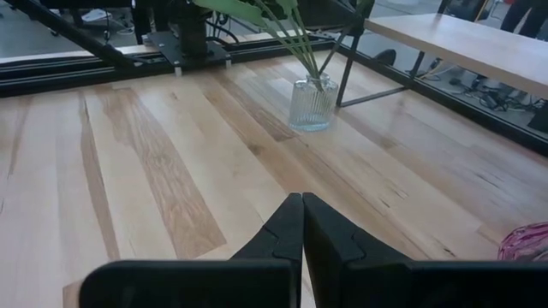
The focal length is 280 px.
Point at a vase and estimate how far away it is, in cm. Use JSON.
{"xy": [314, 91], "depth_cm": 39.7}
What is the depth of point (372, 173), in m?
0.364
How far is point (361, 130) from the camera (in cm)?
44.4
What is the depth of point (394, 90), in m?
0.567
